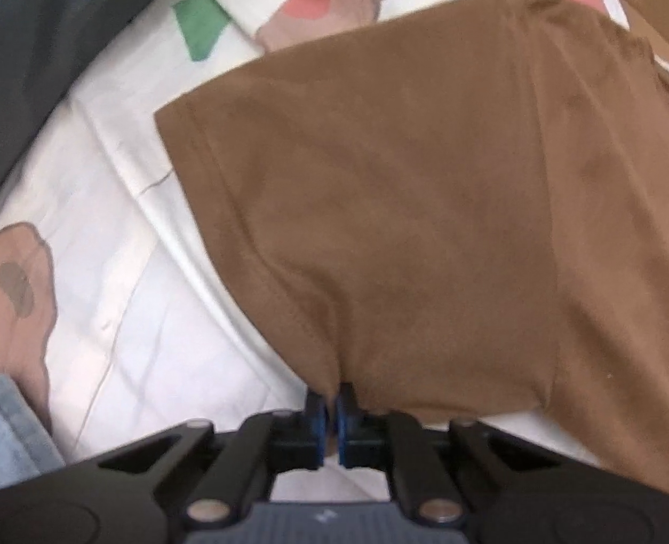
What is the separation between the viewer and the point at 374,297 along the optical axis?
0.155 meters

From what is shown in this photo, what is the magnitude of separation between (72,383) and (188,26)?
0.198 m

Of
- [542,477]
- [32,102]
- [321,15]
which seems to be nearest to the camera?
[542,477]

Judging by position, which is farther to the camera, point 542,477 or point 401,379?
point 401,379

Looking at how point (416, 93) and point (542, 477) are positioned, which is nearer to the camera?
point (542, 477)

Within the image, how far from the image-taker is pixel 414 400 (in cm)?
15.3

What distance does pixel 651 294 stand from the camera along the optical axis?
0.174 meters

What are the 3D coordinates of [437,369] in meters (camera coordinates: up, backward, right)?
(-0.040, -0.153, 0.042)

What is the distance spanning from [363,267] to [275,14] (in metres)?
0.153

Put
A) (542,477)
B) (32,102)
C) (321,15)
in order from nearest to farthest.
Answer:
1. (542,477)
2. (32,102)
3. (321,15)

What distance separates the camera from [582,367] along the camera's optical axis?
162 millimetres

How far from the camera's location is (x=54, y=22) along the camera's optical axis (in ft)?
0.397

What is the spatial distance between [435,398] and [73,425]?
0.165m

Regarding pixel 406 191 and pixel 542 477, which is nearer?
pixel 542 477

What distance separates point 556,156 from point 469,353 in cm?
11.7

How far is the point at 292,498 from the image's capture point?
0.140m

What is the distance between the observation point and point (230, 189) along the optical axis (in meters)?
0.159

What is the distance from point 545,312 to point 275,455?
0.138 m

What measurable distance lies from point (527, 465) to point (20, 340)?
8.35 inches

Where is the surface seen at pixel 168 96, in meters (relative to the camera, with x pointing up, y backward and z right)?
(0.089, -0.170, -0.083)

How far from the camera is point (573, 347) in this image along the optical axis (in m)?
0.163

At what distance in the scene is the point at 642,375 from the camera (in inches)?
6.26

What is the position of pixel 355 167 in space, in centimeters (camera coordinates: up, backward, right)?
(4.5, -16.3, 0.9)
